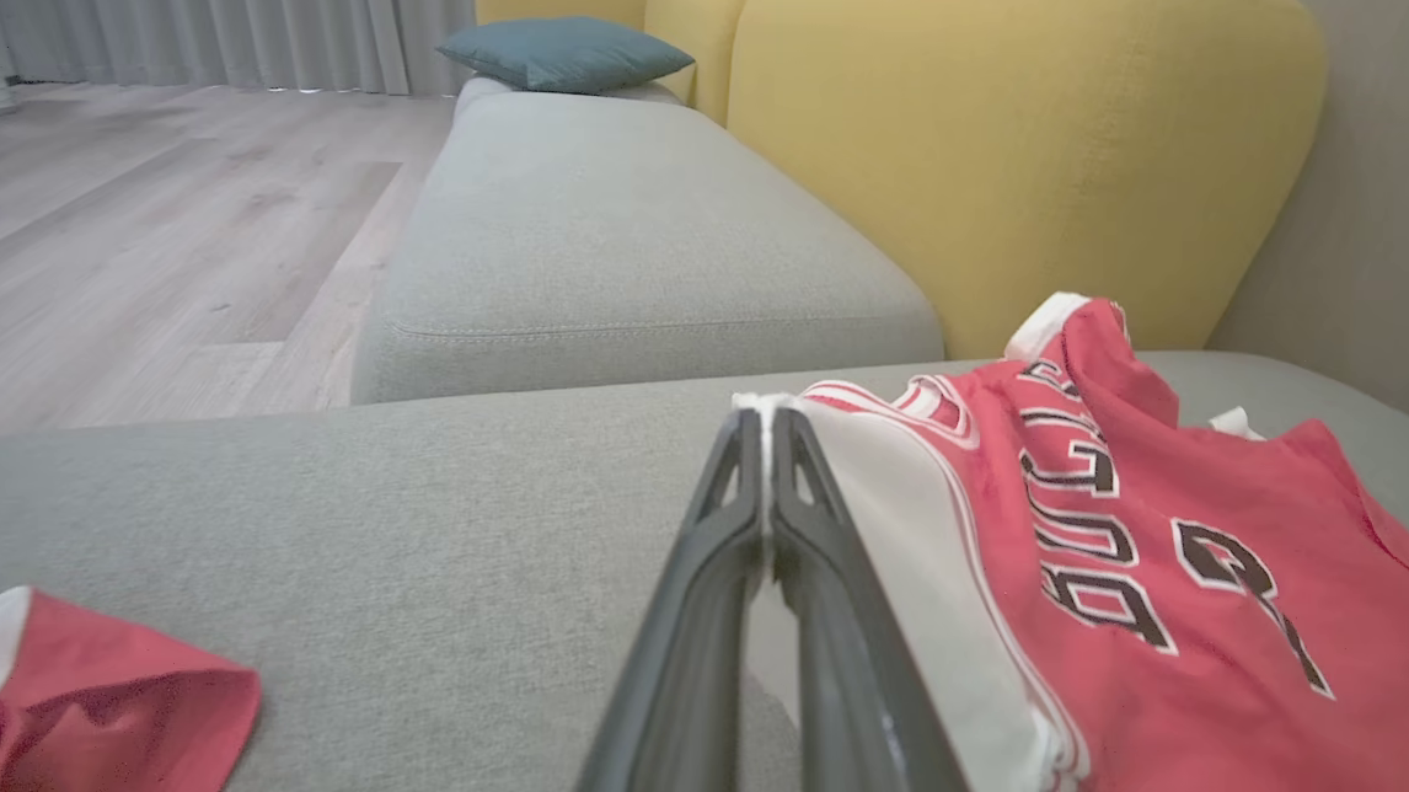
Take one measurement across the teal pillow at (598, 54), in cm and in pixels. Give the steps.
Real size ≈ 62.1 cm
Endpoints: (444, 54), (687, 54)
Size in the image = 687 − 444 = 243 px
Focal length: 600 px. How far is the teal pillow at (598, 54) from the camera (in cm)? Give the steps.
Distance = focal length × real size ÷ size in the image = 600 × 62.1 ÷ 243 = 153.3 cm
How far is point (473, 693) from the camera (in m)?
0.189
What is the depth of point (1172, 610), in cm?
21.7
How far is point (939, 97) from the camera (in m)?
0.684
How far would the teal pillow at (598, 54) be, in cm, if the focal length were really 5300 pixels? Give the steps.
Distance = focal length × real size ÷ size in the image = 5300 × 62.1 ÷ 243 = 1354.4 cm
